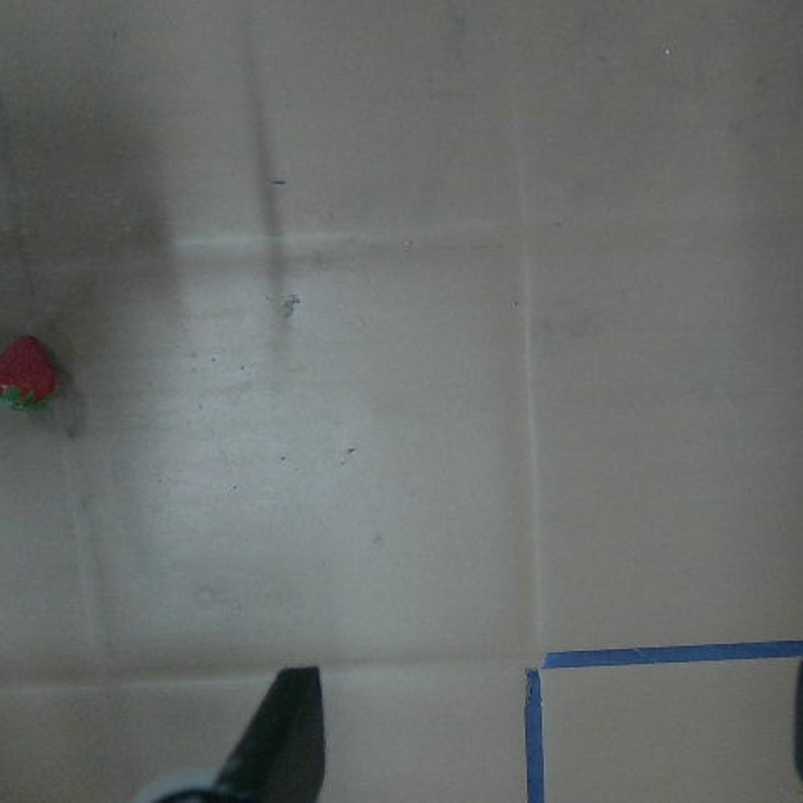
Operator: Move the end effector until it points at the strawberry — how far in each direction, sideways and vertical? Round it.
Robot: The offset is 26 cm to the left and 5 cm up.
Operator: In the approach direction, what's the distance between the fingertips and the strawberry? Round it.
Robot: 24 cm along the approach axis.
